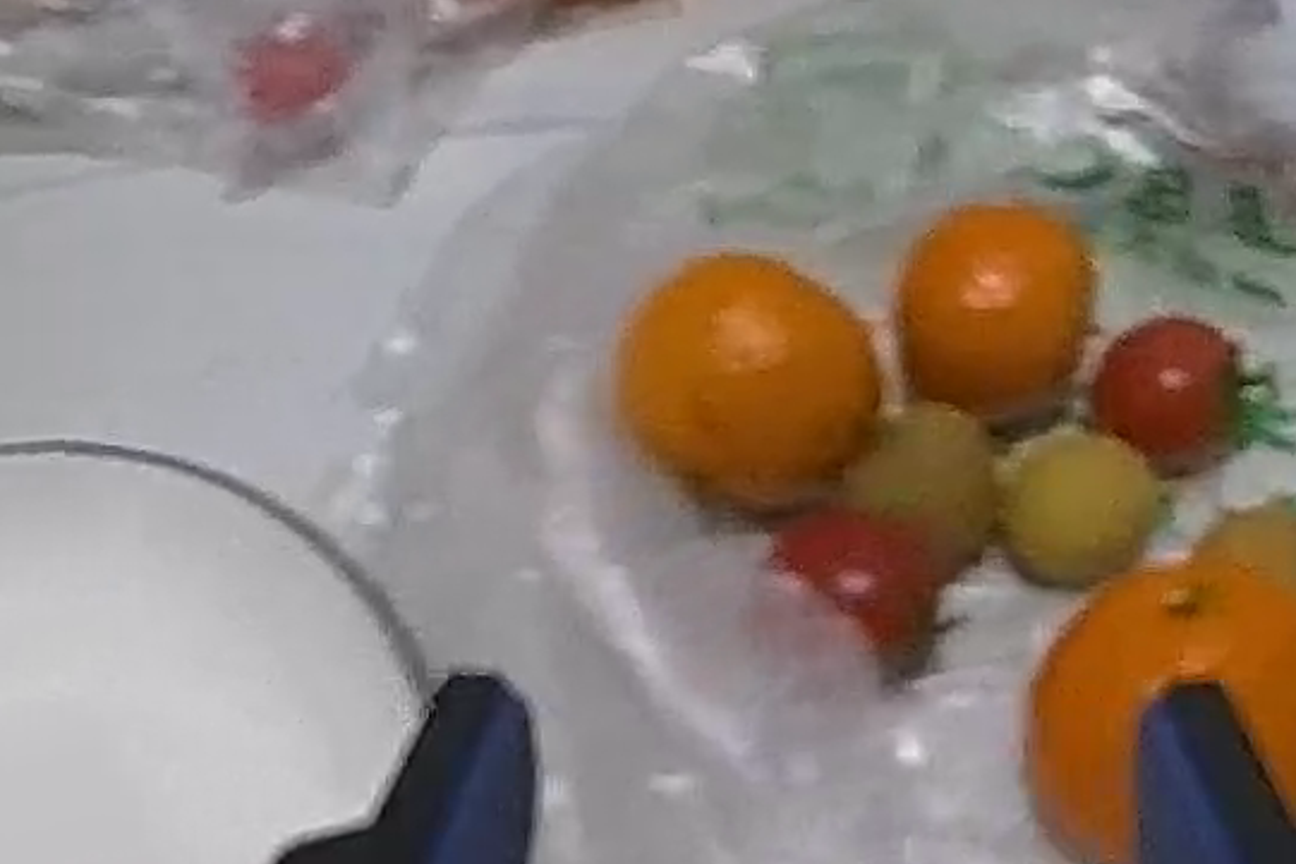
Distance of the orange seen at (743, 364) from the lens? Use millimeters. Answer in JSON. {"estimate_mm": 229}
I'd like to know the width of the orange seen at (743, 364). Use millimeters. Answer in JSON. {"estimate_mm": 42}
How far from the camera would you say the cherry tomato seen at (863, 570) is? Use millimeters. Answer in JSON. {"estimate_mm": 215}
